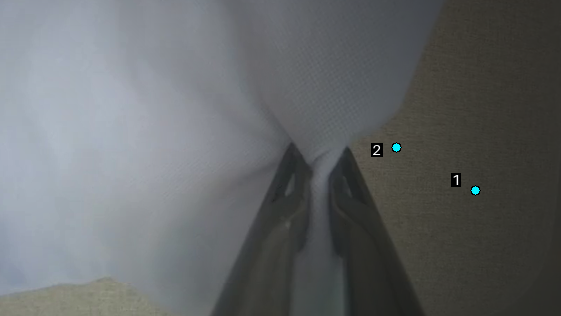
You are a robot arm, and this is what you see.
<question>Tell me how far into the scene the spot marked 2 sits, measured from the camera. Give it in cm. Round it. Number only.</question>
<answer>21</answer>
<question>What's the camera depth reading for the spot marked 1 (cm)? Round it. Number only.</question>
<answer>22</answer>
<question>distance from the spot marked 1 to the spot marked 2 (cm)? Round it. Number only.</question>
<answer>6</answer>
